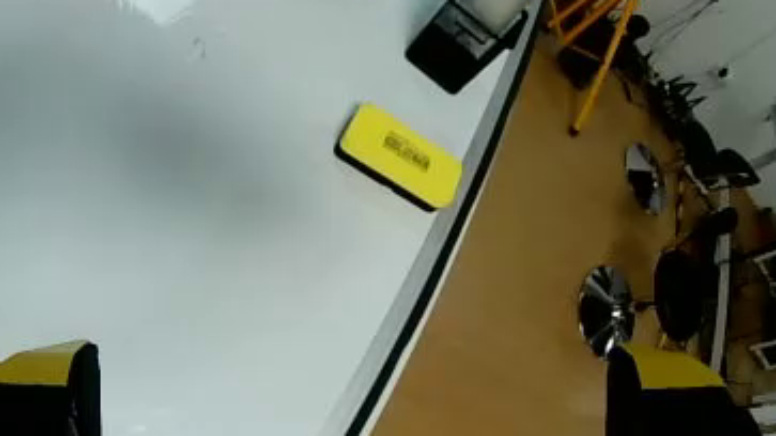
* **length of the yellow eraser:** 10.9 cm.
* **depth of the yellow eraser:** 38.6 cm.
